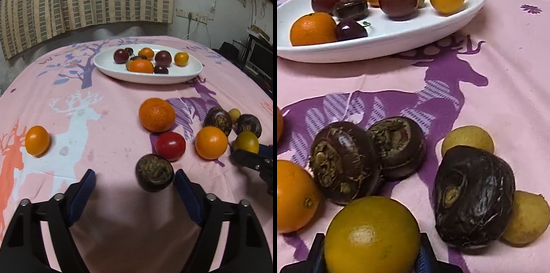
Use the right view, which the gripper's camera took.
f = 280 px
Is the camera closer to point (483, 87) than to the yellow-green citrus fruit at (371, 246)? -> No.
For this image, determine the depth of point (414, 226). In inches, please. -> It's 4.1 inches away.
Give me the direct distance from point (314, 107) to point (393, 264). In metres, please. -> Close to 0.147 metres.
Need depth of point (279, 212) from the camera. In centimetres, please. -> 11.8 centimetres from the camera.
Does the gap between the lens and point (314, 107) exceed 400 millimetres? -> No.
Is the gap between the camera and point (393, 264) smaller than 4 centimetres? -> No.
